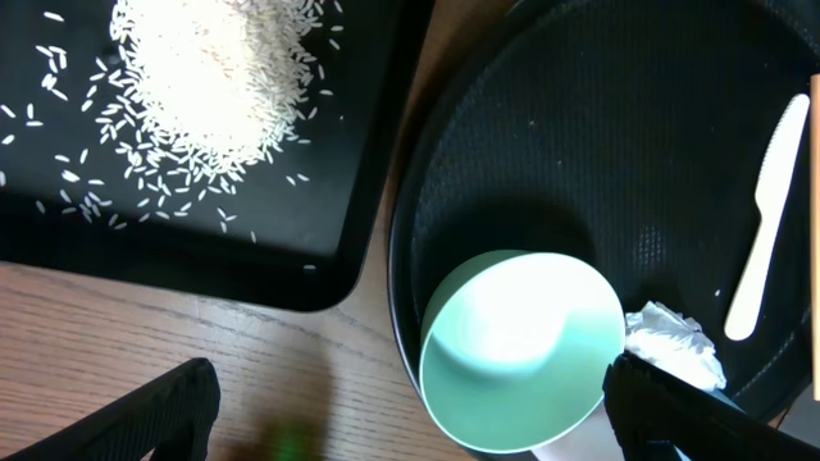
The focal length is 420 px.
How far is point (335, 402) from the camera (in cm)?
26.9
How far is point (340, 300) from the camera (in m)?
0.206
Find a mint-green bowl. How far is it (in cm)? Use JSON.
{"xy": [520, 352], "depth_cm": 27.6}
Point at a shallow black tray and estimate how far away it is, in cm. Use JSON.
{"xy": [320, 261], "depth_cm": 23.9}
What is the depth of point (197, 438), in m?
0.087
